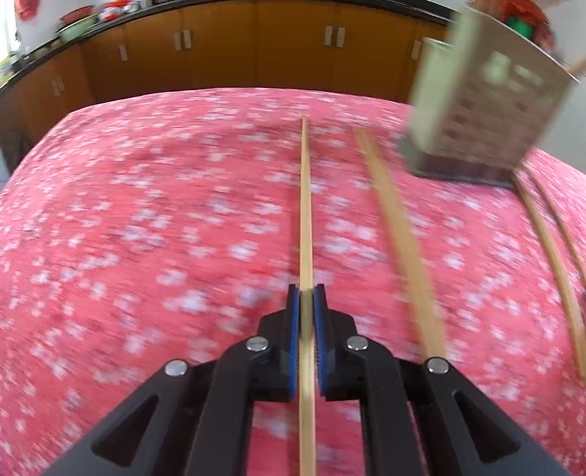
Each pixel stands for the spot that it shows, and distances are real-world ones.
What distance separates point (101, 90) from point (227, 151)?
1766 millimetres

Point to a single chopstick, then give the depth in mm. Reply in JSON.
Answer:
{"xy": [305, 190], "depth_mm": 167}

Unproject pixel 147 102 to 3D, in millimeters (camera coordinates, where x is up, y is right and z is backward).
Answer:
(169, -187, -262)

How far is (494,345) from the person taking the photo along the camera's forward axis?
0.361 feet

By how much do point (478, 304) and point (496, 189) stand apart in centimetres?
13.8

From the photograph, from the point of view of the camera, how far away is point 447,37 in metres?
0.84

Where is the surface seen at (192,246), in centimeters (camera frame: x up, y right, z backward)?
(-0.5, -5.9, -14.5)

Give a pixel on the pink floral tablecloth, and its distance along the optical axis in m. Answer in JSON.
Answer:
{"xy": [135, 206], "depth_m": 0.161}

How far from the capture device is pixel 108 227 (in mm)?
149

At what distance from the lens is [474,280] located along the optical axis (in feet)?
0.45

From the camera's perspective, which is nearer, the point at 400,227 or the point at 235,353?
the point at 235,353

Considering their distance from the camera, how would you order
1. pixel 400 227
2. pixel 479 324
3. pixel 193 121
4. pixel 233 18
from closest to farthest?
1. pixel 479 324
2. pixel 400 227
3. pixel 193 121
4. pixel 233 18

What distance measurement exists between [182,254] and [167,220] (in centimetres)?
2.9

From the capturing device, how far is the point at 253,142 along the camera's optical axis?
205mm

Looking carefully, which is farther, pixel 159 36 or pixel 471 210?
pixel 159 36

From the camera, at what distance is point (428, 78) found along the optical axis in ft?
0.50

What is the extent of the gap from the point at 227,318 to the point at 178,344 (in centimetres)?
2.9

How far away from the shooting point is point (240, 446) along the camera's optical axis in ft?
0.14

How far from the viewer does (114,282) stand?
0.13 meters
